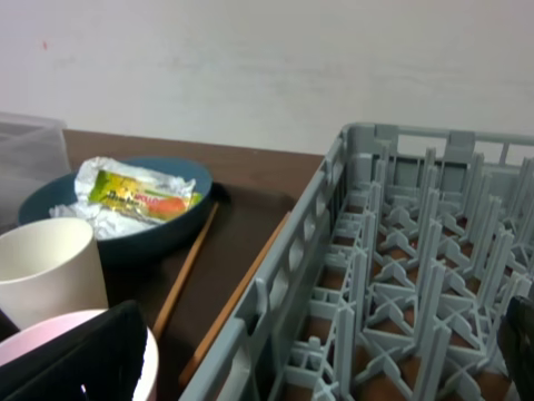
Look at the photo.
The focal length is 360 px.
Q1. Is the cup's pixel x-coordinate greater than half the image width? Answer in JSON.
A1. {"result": "no"}

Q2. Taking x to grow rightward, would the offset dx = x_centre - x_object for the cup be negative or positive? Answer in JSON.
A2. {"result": "positive"}

